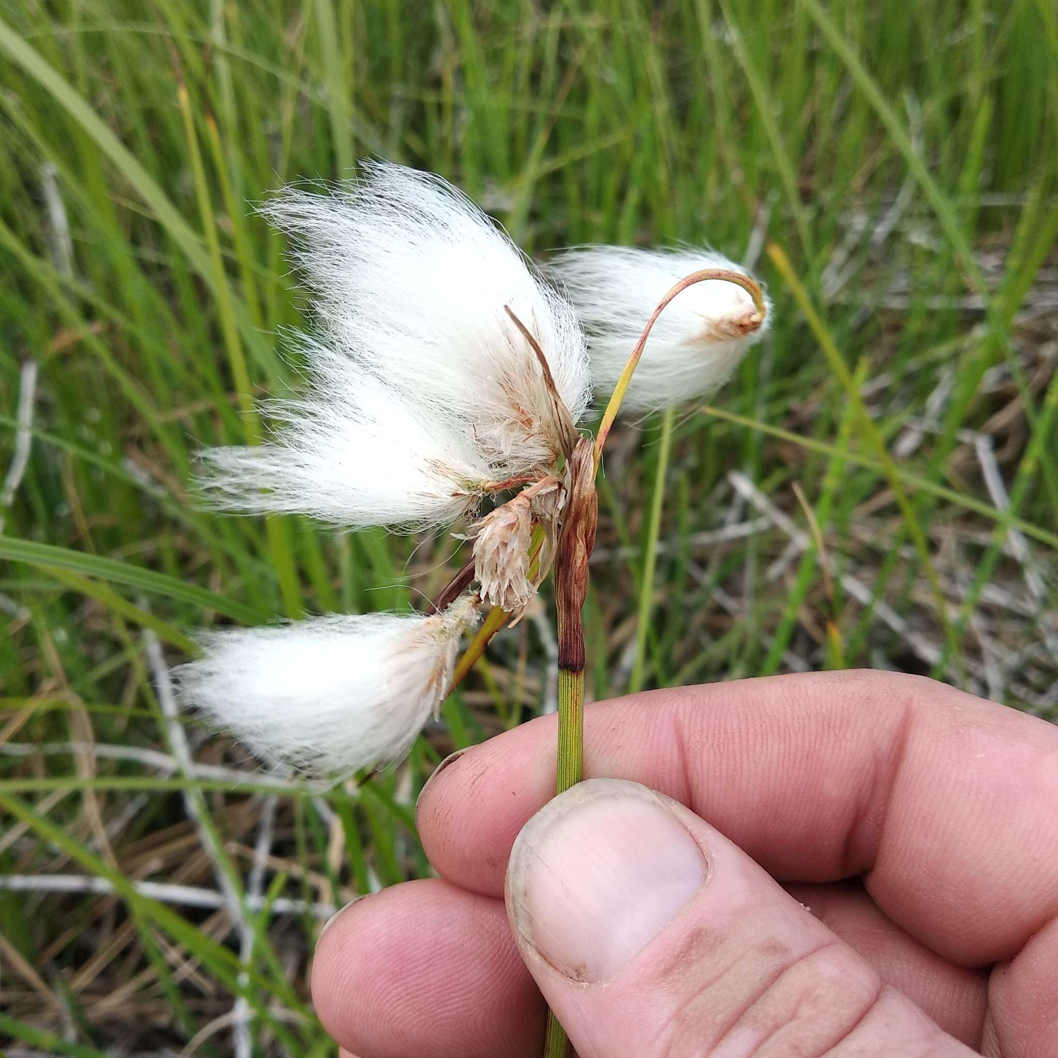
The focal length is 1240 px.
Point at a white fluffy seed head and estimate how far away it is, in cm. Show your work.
Pixel: (439, 309)
Edge pixels: (283, 191), (560, 439)
Apparent size = sqrt((560 - 283)**2 + (439 - 191)**2) = 372 px
Actual size ~ 3.2 cm
Distance from the camera = focal length * actual size / apparent size = 1240 * 3.2 / 372 = 10.7 cm
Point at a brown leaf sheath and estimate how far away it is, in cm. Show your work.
Pixel: (576, 555)
Edge pixels: (567, 671), (584, 438)
Apparent size = sqrt((584 - 567)**2 + (671 - 438)**2) = 234 px
Actual size ~ 1.9 cm
Distance from the camera = focal length * actual size / apparent size = 1240 * 1.9 / 234 = 10.1 cm
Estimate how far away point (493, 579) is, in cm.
10.0
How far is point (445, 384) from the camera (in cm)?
10.8
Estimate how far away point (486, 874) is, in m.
0.145
